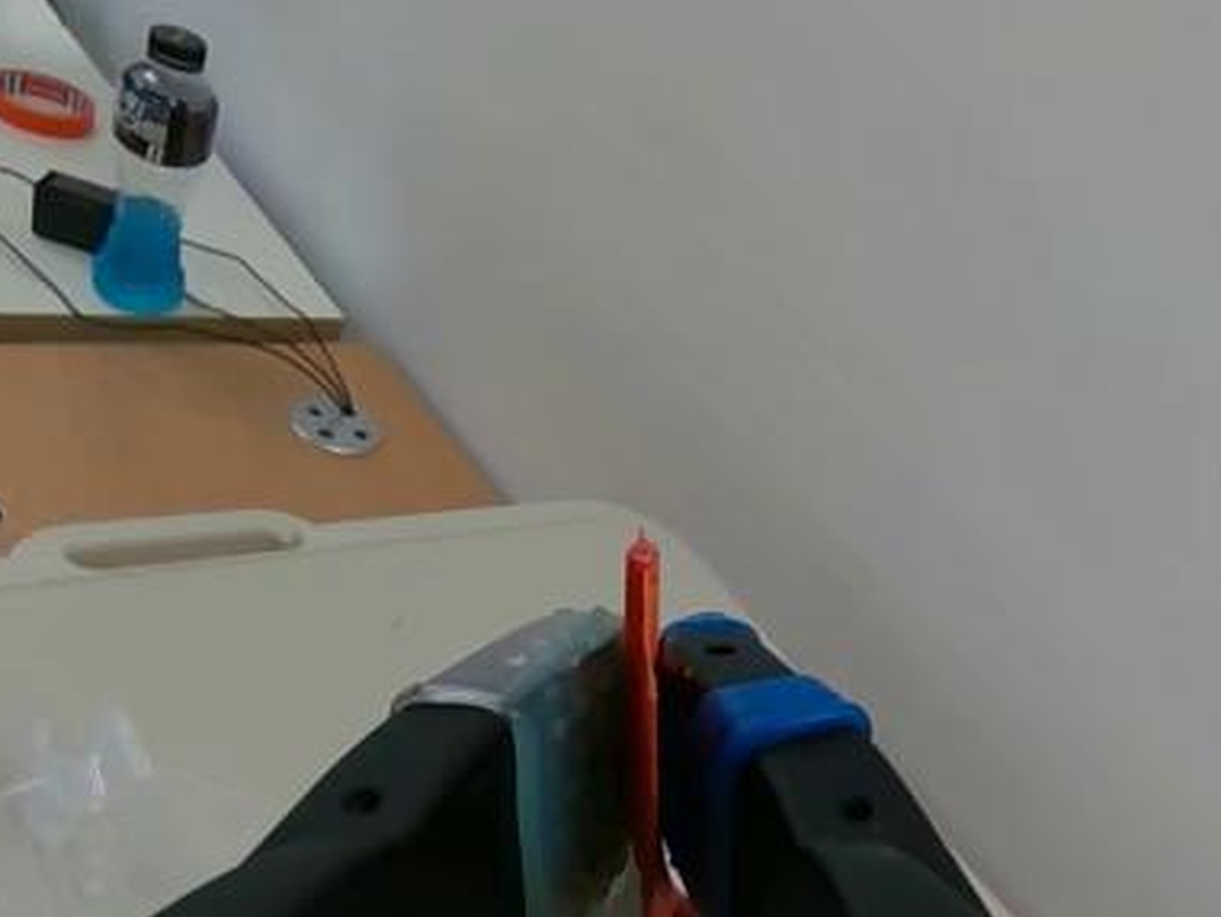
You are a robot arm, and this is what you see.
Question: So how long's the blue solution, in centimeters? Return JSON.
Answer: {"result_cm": 9.1}

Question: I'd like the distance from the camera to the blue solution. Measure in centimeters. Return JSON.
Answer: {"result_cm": 101.7}

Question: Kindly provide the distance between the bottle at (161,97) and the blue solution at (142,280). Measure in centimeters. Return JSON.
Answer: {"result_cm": 16.1}

